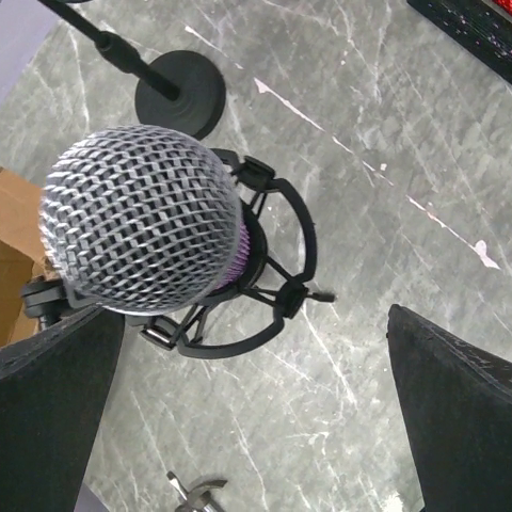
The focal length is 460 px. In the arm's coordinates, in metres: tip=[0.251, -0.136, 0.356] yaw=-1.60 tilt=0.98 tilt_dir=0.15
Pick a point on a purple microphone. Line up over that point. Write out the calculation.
Purple microphone: pixel (140, 219)
Spot straight below the gripper: (296, 306)
Error right in the picture: about -0.014 m
Error up in the picture: about 0.024 m
Picture right, in the arm's axes = (cos(yaw), sin(yaw)) = (cos(-1.60), sin(-1.60)) = (-0.029, -1.000)
Picture up, in the arm's axes = (-sin(yaw), cos(yaw)) = (1.000, -0.029)
Move = error right * picture right + error up * picture up = -0.014 * (-0.029, -1.000) + 0.024 * (1.000, -0.029) = (0.024, 0.013) m
New position = tip + move = (0.251, -0.136) + (0.024, 0.013) = (0.275, -0.123) m
Distance to move = sqrt(0.024^2 + 0.013^2) = 0.027 m
Lined up before the move (within 0.02 m)? 0.027 >= 0.02, so no
